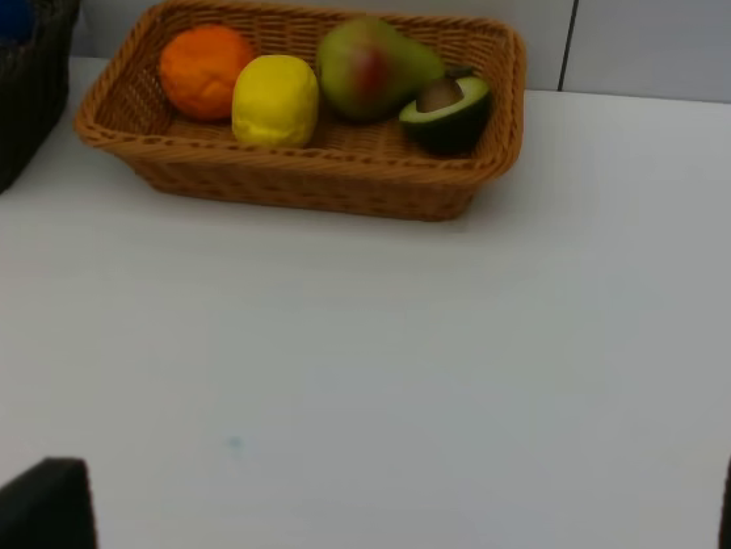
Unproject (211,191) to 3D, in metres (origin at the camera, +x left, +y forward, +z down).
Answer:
(0.108, 0.570, -0.059)

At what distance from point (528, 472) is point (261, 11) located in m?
0.422

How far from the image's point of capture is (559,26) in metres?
0.644

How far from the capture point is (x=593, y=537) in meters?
0.401

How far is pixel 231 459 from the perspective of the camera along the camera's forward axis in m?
0.435

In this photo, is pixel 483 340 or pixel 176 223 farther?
pixel 176 223

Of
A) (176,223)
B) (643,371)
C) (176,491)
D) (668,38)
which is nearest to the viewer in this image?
(176,491)

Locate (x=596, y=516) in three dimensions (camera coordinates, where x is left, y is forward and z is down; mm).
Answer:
(-119, 409, 125)

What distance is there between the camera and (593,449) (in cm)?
43.6

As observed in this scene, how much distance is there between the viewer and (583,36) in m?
0.644

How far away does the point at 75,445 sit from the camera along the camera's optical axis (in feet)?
1.450

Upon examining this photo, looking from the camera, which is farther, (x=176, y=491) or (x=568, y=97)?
(x=568, y=97)

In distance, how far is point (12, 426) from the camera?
0.451 metres

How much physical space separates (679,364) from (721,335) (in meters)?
0.039

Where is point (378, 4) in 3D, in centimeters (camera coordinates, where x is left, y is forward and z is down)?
(-1.1, 65.6, -21.9)

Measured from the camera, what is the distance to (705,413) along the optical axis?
0.452 meters

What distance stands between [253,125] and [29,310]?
0.623ft

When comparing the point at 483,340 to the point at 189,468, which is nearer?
the point at 189,468

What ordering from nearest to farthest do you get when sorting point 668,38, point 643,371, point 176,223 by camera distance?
point 643,371, point 176,223, point 668,38

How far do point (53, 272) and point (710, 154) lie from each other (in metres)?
0.486

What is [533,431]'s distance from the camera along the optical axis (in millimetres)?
444

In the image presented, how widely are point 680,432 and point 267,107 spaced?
338 mm

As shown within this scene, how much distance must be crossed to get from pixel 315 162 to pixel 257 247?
7.7 centimetres
